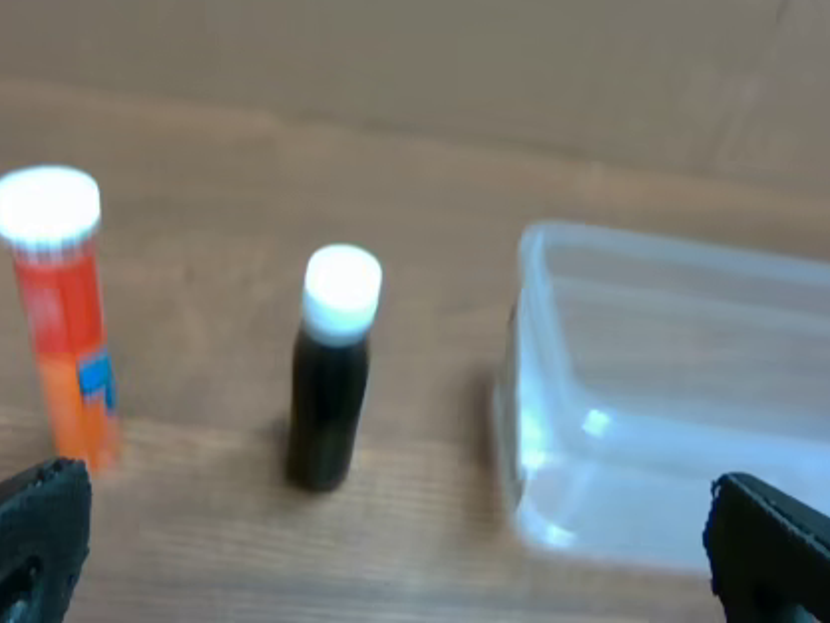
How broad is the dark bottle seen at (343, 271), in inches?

About 1.2in across.

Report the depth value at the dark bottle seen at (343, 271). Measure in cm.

The dark bottle seen at (343, 271) sits about 25.0cm away.

